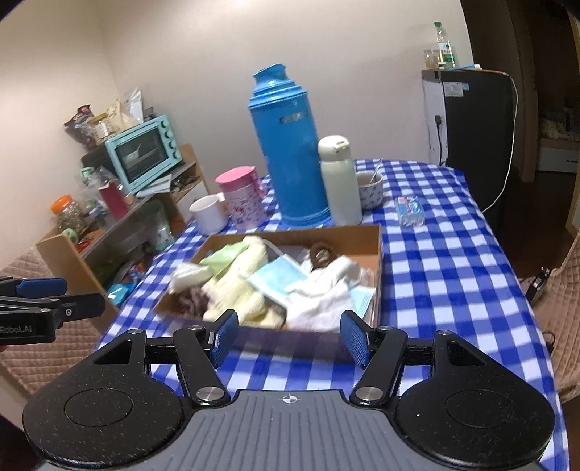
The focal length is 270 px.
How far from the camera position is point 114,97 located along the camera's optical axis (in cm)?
118.4

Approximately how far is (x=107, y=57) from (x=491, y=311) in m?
2.049

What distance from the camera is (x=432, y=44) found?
771mm

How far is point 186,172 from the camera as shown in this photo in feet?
4.521

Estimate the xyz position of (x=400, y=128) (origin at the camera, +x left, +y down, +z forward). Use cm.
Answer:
(-50.1, -55.7, 106.7)

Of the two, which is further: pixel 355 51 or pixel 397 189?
pixel 355 51

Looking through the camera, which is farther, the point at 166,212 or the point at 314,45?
the point at 166,212

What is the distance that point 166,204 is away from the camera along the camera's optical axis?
4.080ft

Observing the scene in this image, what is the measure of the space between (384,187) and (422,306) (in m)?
0.399

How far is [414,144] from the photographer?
1.090m

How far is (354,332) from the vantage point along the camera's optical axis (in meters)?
0.107

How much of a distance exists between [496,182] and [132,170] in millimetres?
1536

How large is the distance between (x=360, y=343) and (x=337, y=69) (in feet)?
3.989

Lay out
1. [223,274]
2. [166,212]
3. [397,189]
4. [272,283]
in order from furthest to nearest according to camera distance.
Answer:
[166,212] → [397,189] → [223,274] → [272,283]

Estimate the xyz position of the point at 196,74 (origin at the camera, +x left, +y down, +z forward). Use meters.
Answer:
(0.469, -0.887, 1.094)

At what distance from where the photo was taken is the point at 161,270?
612mm

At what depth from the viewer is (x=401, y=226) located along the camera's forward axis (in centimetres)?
51.3

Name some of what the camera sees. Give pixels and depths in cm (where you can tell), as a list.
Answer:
- white cloth (322, 296): 35.3 cm
- blue face mask (277, 279): 41.0 cm
- brown hair tie (321, 253)
- pale yellow towel (239, 286): 40.1 cm
- small bowl (369, 188): 55.2 cm
- tissue pack (409, 210): 50.1 cm
